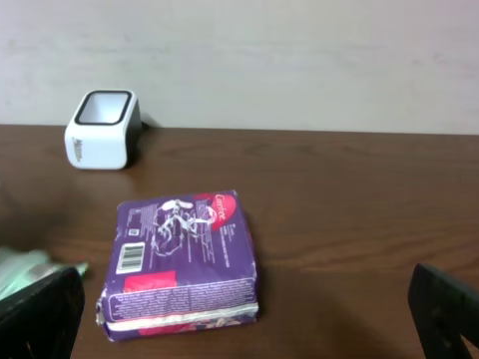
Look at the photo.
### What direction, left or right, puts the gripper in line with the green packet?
left

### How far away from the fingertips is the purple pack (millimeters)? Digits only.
142

